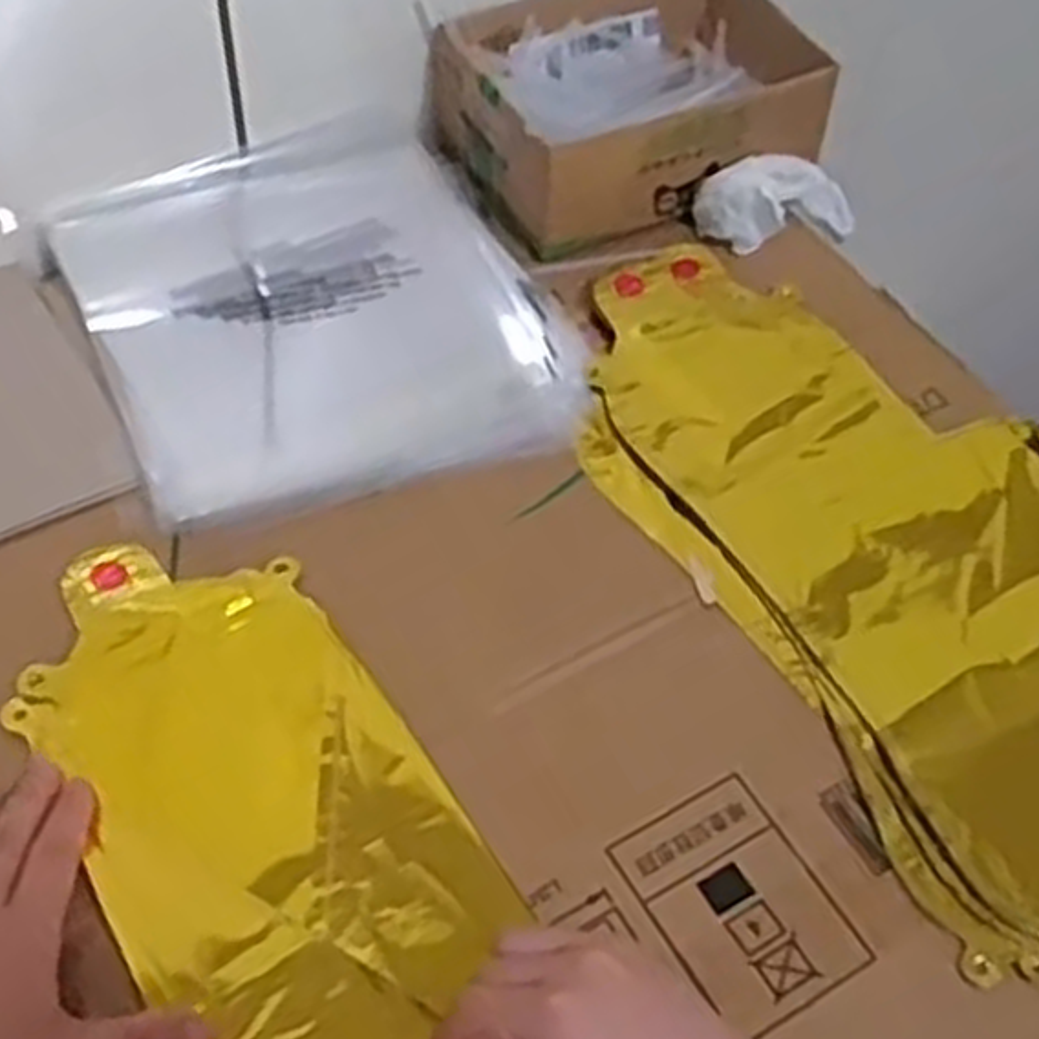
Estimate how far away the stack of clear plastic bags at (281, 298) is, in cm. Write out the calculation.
Edges: (125, 436), (563, 308)
Actual size: about 22.8 cm
Size in pixels = sqrt((563 - 125)^2 + (436 - 308)^2) = 456 px
Focal length: about 1350 px
Distance = focal length * actual size / size in pixels = 1350 * 22.8 / 456 = 67.5 cm
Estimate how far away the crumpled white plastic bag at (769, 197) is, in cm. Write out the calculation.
Edges: (691, 215), (843, 190)
Actual size: about 8.4 cm
Size in pixels = sqrt((843 - 691)^2 + (215 - 190)^2) = 154 px
Distance = focal length * actual size / size in pixels = 1350 * 8.4 / 154 = 73.6 cm
